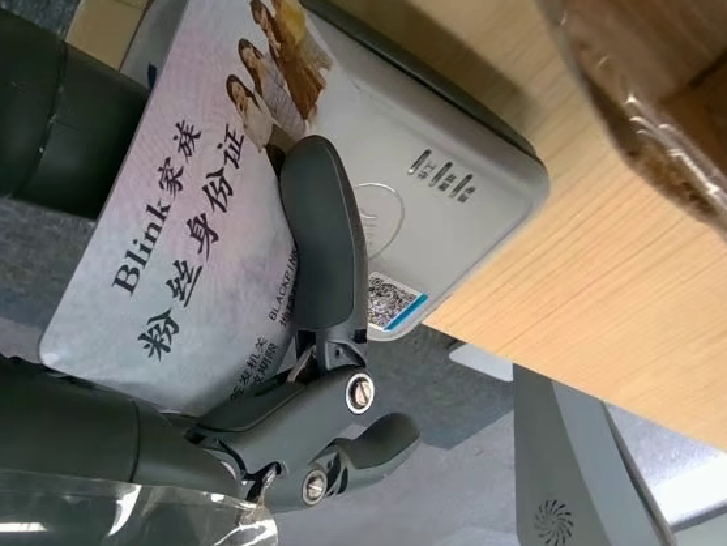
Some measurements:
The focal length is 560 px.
Operator: Find the depth of point (581, 412). [m] No need to be exact. Just the number.
Robot: 1.36
Operator: What's the depth to the card reader at (443, 163)? [m] No need to be exact. Just the number.
Robot: 0.16
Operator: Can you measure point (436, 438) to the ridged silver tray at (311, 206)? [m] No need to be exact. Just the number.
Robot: No ridged silver tray visible.
